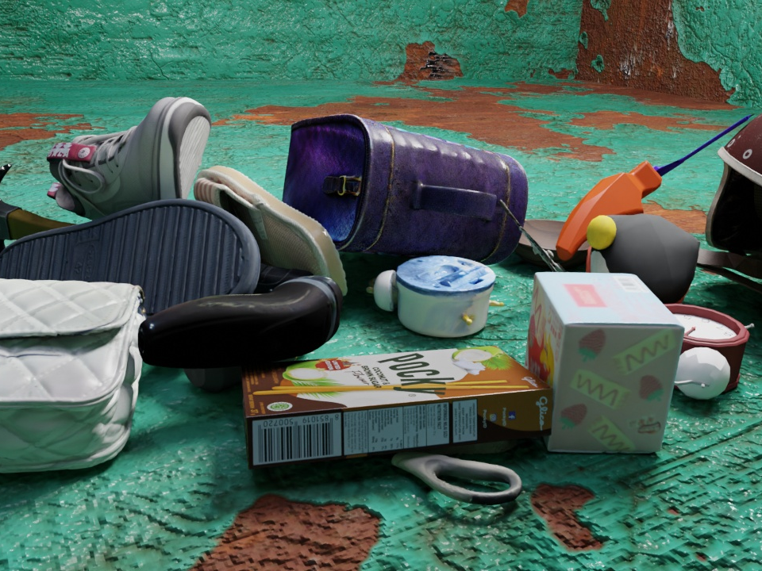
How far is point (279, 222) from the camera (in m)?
0.68
